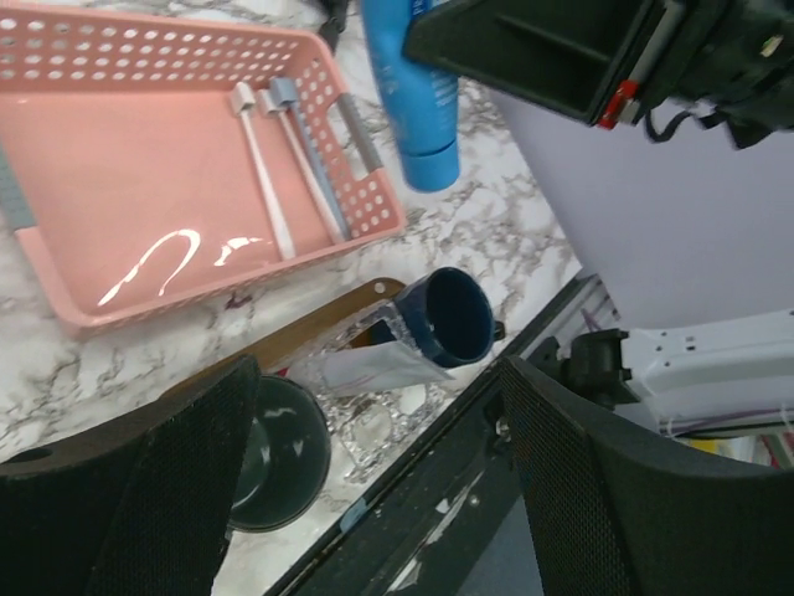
How far is it, along the gripper's heading, from the fingertips to the blue tube @ (417, 93)? Reply in plain English.
Around 11.1 centimetres forward.
What's the sideways correction so the jaws line up with the blue tube @ (417, 93)? Reply in plain English.
Close to 1.3 centimetres right.
Give the lateral move that would center the gripper on the pink basket @ (133, 205). Reply in plain English.
Best guess: 20.8 centimetres left.
In the direction the gripper is pointing, how far off is the pink basket @ (133, 205)? Reply in plain English.
22.9 centimetres.
